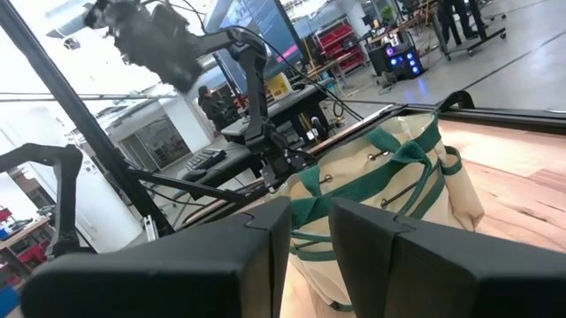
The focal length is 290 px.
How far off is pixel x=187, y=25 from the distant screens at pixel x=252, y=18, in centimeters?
61.9 centimeters

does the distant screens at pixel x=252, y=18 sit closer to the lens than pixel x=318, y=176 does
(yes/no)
no

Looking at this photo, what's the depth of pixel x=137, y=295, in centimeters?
3.7 centimeters

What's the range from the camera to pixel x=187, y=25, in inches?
20.3 inches

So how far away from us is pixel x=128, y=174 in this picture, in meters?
0.712 meters

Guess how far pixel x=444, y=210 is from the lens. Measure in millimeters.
253 millimeters

